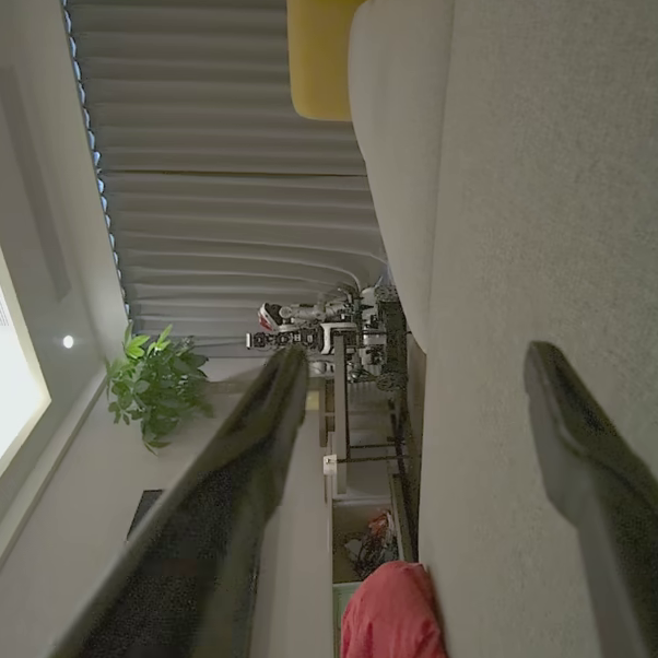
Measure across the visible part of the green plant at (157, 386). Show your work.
Real size ≈ 71.4 cm
Endpoints: (152, 341), (165, 444)
Apparent size = √((165 − 152)² + (444 − 341)²) = 104 px
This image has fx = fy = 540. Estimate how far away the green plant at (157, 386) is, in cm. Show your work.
Depth = focal length × real size ÷ apparent size = 540 × 71.4 ÷ 104 = 370.7 cm
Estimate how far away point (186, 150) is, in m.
3.787
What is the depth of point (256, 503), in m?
0.082
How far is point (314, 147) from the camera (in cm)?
386.1
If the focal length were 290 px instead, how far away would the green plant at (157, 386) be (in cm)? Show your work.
Depth = focal length × real size ÷ apparent size = 290 × 71.4 ÷ 104 = 199.1 cm
